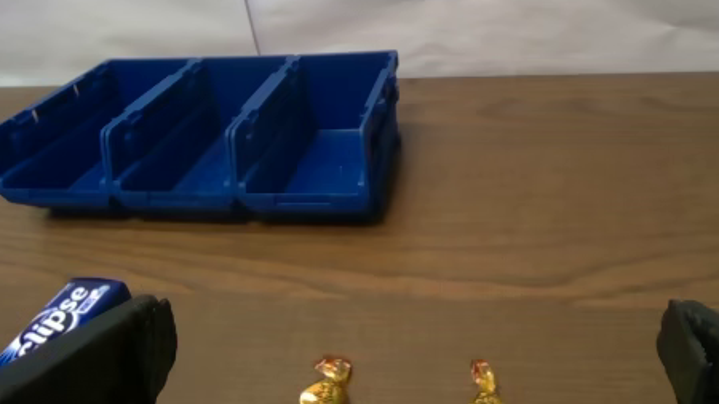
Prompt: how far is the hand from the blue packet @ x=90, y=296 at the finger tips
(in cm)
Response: 30 cm.

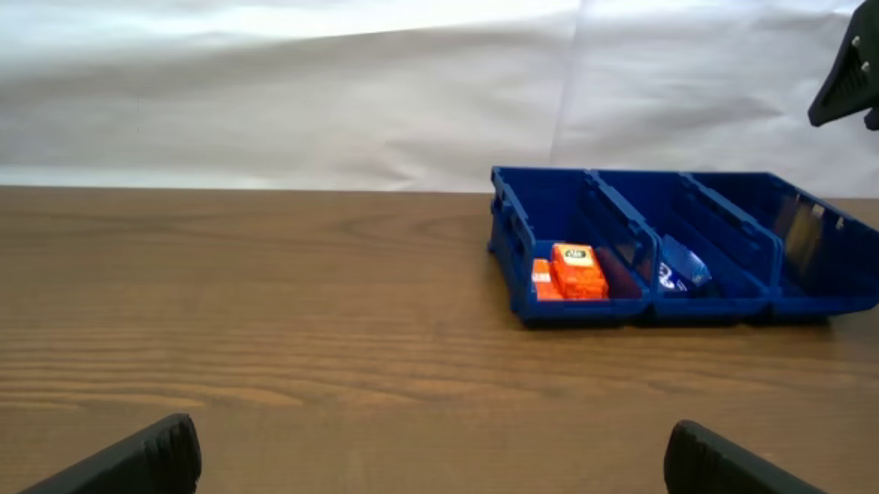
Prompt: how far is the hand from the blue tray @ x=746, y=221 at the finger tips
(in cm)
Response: 41 cm.

